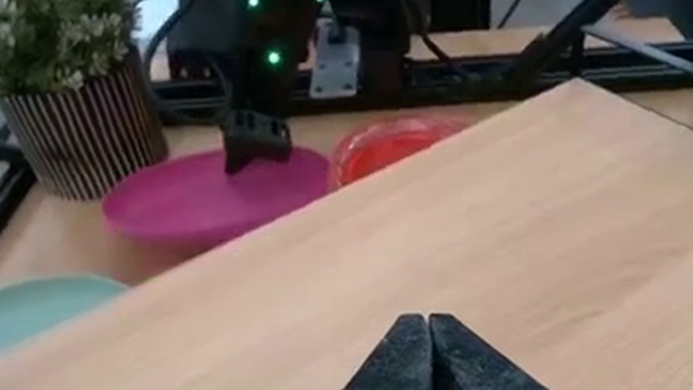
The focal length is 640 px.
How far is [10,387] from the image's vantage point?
26.2 centimetres

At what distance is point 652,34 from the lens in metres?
0.755

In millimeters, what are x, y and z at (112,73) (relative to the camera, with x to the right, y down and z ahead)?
(-201, -104, 564)

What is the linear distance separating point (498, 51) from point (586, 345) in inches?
22.53

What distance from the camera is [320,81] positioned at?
707 mm

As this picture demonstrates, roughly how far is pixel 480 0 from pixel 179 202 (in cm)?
62.0

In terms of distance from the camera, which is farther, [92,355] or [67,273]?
[67,273]

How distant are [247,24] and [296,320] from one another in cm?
25.3

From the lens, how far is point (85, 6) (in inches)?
20.89

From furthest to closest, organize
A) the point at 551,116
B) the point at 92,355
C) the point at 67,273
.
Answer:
the point at 67,273 > the point at 551,116 > the point at 92,355

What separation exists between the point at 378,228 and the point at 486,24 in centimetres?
74.7

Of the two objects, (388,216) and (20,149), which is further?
(20,149)

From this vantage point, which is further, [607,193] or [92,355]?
[607,193]

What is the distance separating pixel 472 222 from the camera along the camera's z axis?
31.3 cm

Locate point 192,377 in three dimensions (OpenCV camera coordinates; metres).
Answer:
(-0.062, 0.074, 0.256)

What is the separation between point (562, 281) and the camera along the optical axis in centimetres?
27.5

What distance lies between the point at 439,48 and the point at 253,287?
56.7 cm

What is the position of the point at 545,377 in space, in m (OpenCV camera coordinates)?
(0.077, 0.070, 0.237)

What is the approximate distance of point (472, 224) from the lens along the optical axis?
1.022 feet

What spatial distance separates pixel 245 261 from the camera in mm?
308

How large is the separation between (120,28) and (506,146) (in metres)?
0.362

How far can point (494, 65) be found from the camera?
69.5 centimetres

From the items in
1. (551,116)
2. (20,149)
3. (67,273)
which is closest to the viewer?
(551,116)
